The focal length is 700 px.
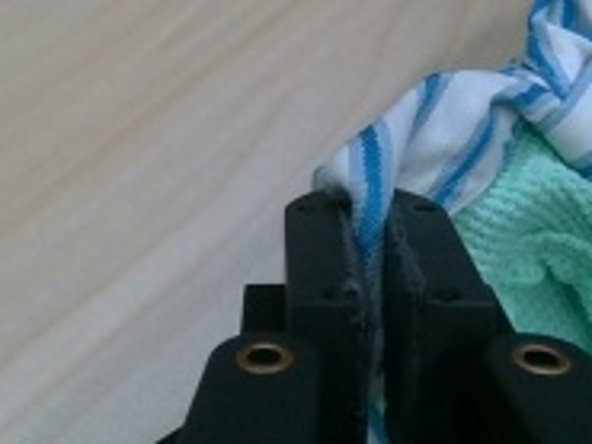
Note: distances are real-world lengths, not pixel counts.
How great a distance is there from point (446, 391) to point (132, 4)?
217 mm

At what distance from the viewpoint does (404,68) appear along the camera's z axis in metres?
0.24

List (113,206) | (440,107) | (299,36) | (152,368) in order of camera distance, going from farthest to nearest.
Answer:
(299,36) > (113,206) > (152,368) > (440,107)

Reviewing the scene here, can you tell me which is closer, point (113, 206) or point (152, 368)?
point (152, 368)

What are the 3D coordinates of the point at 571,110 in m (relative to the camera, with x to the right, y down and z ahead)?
(0.040, -0.016, 0.100)

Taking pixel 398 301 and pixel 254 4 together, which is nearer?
pixel 398 301

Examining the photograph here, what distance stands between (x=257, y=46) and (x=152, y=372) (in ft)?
0.40

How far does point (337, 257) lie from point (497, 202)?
0.03 m

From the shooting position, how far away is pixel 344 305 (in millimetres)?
76

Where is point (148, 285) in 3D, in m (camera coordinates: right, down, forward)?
(-0.041, 0.018, 0.194)

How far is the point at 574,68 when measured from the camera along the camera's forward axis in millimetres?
106

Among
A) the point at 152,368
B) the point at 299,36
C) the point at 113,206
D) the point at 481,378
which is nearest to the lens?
the point at 481,378

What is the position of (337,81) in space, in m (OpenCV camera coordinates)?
(0.014, -0.048, 0.236)

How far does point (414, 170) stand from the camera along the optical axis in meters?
0.10

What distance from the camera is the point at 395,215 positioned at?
0.09 m

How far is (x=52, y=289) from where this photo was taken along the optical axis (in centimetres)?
19.2

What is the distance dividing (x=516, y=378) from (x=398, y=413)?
0.068 ft

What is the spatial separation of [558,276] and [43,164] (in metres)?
0.16

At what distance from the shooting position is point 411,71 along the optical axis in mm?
240

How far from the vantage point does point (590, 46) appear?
110 mm

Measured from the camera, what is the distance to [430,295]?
2.94 inches

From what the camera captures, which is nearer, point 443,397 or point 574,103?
point 443,397

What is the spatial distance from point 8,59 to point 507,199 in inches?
7.70
